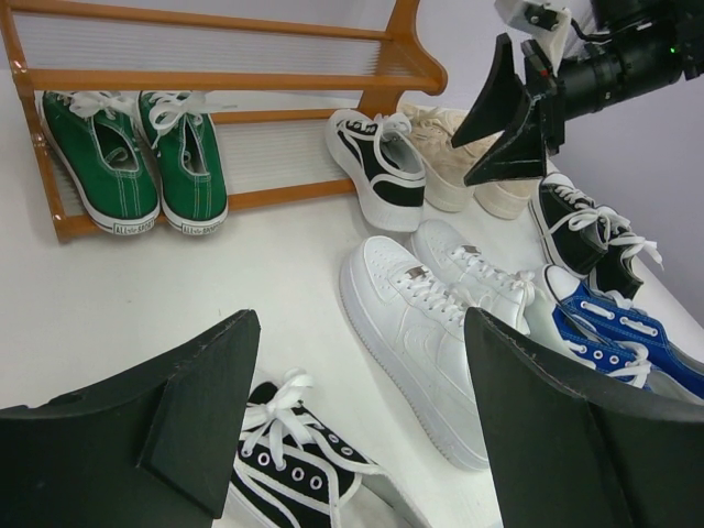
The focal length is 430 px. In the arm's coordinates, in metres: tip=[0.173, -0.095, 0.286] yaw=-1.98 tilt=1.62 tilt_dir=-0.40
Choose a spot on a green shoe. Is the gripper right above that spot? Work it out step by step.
Green shoe: pixel (86, 125)
Spot straight below the gripper: (264, 494)
Offset right in the image ≈ -0.234 m
Offset up in the image ≈ 0.303 m
Image right, in the arm's axes = (cos(yaw), sin(yaw)) = (cos(-1.98), sin(-1.98)) = (-0.398, -0.917)
Image up, in the arm's axes = (-sin(yaw), cos(yaw)) = (0.917, -0.398)
Move = offset right × image right + offset up × image up = -0.234 × (-0.398, -0.917) + 0.303 × (0.917, -0.398) = (0.371, 0.094) m
New position = tip + move = (0.173, -0.095) + (0.371, 0.094) = (0.544, -0.001) m
Distance to move = √(0.371² + 0.094²) = 0.383 m
Lined up (within 0.02 m)? 0.383 ≥ 0.02, so no
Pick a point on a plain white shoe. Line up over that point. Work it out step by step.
Plain white shoe: pixel (455, 261)
Spot straight below the gripper: (264, 494)
Offset right in the image ≈ 0.182 m
Offset up in the image ≈ 0.263 m
Image right, in the arm's axes = (cos(yaw), sin(yaw)) = (cos(-1.98), sin(-1.98)) = (-0.398, -0.917)
Image up, in the arm's axes = (-sin(yaw), cos(yaw)) = (0.917, -0.398)
Move = offset right × image right + offset up × image up = 0.182 × (-0.398, -0.917) + 0.263 × (0.917, -0.398) = (0.169, -0.272) m
New position = tip + move = (0.173, -0.095) + (0.169, -0.272) = (0.342, -0.367) m
Distance to move = √(0.169² + (-0.272)²) = 0.320 m
Lined up to begin with (within 0.02 m)? 0.320 ≥ 0.02, so no
